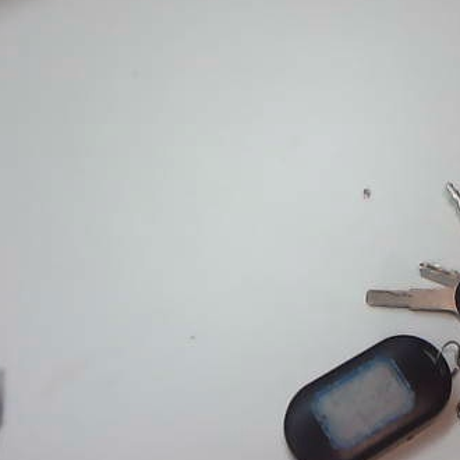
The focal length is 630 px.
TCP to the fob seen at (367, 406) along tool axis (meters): 0.10
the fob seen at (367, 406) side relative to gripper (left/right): right
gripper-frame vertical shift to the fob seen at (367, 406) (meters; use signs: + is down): 0.13
